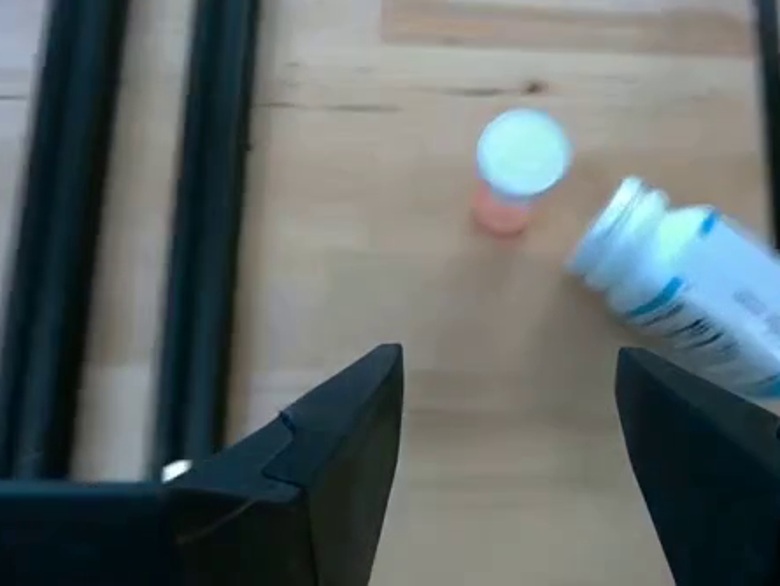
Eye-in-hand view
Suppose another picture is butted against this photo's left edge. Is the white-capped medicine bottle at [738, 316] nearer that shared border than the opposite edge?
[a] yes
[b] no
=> b
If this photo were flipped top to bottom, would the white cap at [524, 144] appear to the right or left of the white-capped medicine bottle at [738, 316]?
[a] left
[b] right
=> a
